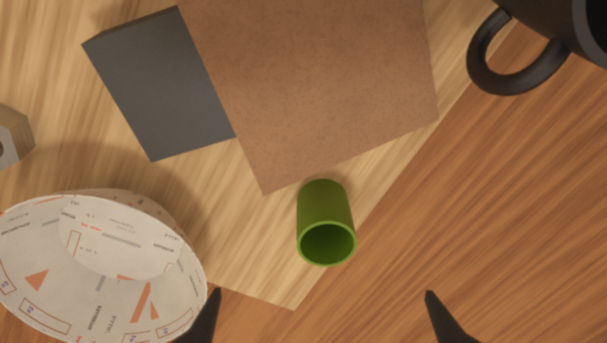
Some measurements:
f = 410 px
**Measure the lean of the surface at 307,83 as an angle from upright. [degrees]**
75

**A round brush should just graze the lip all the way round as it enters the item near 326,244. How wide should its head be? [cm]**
3.5

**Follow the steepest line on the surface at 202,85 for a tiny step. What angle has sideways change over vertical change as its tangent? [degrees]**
90

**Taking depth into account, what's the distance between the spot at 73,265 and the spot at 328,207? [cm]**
21.3

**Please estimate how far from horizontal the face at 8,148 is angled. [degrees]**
0

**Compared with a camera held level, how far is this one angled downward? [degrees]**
58

